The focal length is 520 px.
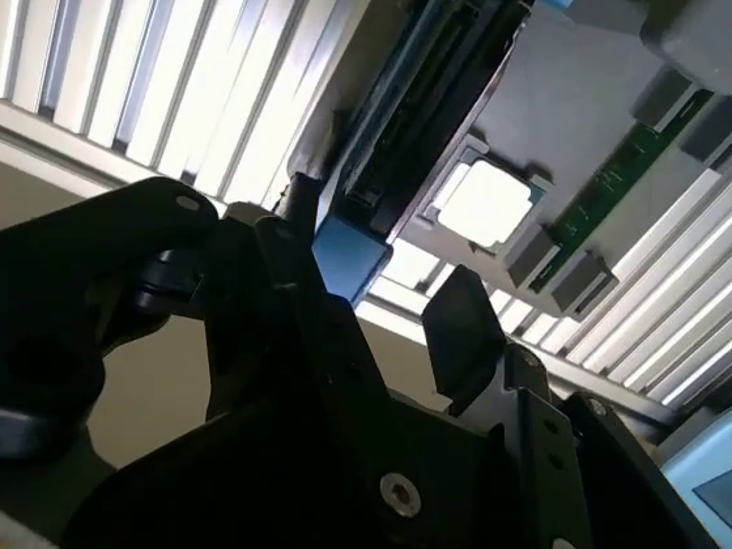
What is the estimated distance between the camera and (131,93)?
0.901 feet

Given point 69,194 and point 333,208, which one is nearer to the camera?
point 333,208

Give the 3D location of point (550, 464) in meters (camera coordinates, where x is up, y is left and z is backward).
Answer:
(-0.031, -0.030, -0.084)

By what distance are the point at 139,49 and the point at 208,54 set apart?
0.118 ft

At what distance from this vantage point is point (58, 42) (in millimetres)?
262

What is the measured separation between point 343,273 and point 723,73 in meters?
0.112

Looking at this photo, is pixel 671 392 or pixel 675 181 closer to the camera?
pixel 675 181

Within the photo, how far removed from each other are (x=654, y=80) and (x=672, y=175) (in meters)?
0.058

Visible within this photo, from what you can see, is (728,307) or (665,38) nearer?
(665,38)

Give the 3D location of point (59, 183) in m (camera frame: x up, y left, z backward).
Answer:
(0.054, 0.183, -0.304)

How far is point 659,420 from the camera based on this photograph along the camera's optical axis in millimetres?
402

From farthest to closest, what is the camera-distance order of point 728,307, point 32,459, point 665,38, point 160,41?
point 728,307 > point 160,41 > point 665,38 > point 32,459

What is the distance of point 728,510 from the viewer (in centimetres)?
40.0

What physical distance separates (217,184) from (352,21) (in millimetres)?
119

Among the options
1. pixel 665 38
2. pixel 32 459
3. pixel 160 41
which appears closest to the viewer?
pixel 32 459

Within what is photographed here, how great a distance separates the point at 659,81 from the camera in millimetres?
258

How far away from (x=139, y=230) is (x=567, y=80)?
23.9 centimetres

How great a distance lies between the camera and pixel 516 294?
326 millimetres

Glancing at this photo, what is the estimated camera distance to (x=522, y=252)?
309 mm

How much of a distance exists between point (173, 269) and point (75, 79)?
233 mm

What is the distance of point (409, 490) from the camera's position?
0.067m

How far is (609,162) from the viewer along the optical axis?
0.279m

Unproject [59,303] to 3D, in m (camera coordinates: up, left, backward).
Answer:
(-0.004, 0.042, -0.071)
